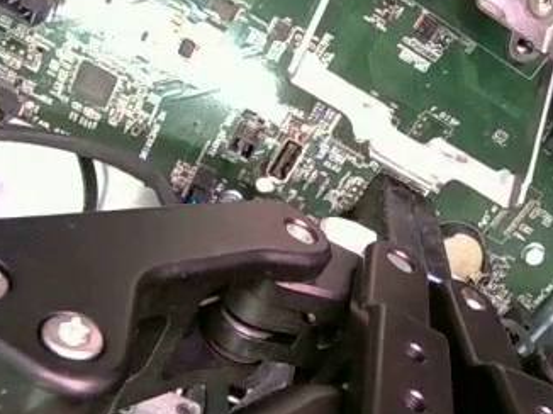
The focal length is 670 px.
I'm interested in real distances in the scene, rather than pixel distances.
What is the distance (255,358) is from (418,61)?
0.113 metres

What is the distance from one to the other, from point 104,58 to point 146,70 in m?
0.012

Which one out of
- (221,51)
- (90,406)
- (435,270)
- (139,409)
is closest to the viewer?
(90,406)

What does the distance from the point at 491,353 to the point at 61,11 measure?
152 millimetres

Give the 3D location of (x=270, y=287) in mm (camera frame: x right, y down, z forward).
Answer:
(-1, 14, 114)

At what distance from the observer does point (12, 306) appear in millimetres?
75

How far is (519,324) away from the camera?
22.7 centimetres

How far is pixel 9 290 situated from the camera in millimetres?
77

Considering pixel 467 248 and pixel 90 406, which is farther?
pixel 467 248

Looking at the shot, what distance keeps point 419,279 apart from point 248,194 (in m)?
0.103

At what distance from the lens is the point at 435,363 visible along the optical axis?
94mm

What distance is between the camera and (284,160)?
0.652 ft

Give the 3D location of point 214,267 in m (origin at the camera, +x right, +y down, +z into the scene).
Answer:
(-0.009, 0.009, 0.101)

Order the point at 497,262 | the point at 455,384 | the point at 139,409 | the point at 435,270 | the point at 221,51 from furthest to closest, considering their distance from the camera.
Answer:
1. the point at 497,262
2. the point at 221,51
3. the point at 139,409
4. the point at 435,270
5. the point at 455,384

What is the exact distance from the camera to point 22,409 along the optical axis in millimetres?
70

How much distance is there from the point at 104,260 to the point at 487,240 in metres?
0.158

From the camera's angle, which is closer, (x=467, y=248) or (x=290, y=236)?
(x=290, y=236)

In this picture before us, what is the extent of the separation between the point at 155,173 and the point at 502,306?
12.6cm

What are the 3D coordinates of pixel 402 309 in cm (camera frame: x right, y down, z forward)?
(2.1, 1.7, 10.9)

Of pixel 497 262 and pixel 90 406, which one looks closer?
pixel 90 406

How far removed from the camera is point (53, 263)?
3.31 inches

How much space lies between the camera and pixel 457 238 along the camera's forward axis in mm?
212

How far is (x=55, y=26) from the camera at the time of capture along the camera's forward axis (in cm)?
20.0
